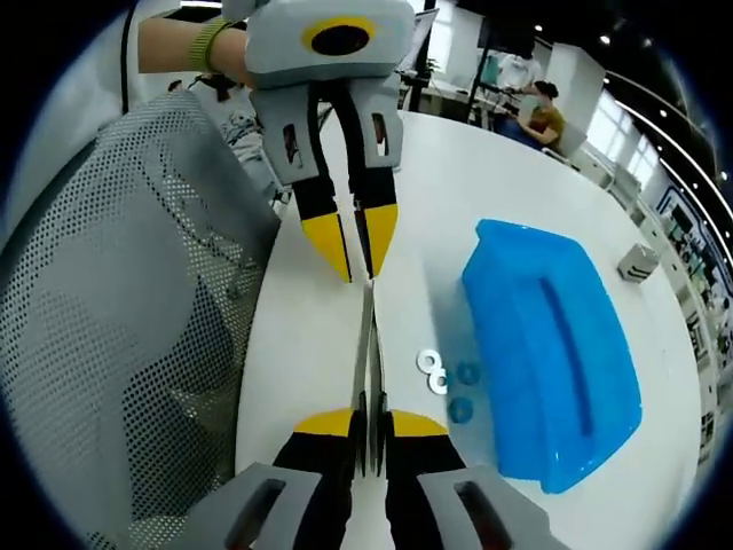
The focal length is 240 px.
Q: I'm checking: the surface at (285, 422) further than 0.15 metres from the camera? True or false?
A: False
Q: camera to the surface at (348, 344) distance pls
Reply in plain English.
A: The surface at (348, 344) appears at a camera distance of 0.144 metres.
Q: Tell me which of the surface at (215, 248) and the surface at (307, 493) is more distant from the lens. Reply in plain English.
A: Between the surface at (215, 248) and the surface at (307, 493), the greater distance from the camera belongs to the surface at (215, 248).
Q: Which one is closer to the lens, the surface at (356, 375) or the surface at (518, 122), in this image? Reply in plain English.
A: Of the surface at (356, 375) and the surface at (518, 122), nearest the camera position is the surface at (356, 375).
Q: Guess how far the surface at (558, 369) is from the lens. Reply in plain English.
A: The surface at (558, 369) has a depth from the camera of 0.139 metres.
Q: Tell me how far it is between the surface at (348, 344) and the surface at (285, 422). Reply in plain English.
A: The 3D distance between the surface at (348, 344) and the surface at (285, 422) comes to 0.060 metres.
